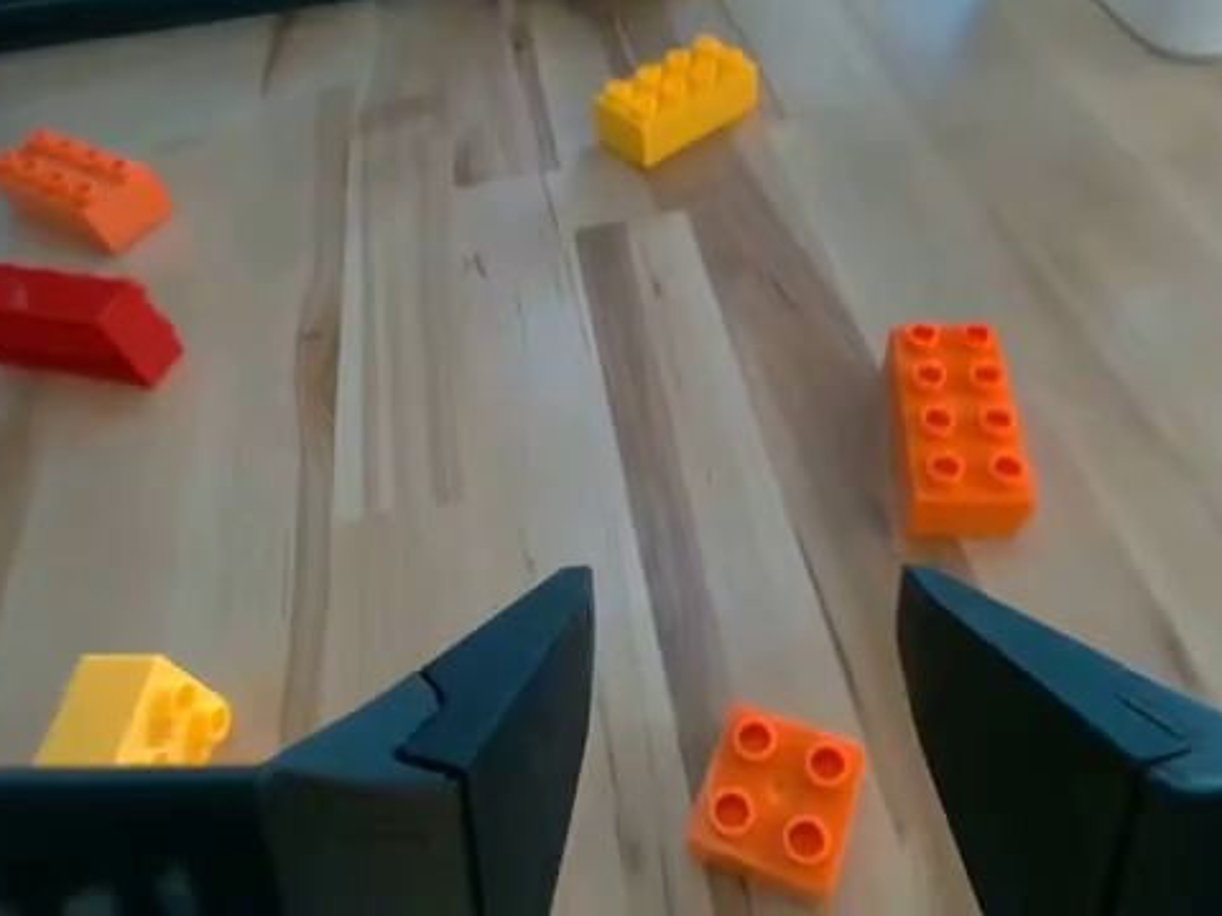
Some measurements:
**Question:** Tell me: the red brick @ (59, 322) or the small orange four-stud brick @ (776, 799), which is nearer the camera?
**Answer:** small orange four-stud brick

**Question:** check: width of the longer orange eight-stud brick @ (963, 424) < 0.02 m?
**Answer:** No

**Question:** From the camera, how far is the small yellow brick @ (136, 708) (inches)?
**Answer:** 7.1

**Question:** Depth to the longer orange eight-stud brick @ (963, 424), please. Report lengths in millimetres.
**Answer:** 230

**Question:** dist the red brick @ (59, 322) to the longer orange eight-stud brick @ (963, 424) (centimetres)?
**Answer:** 27.8

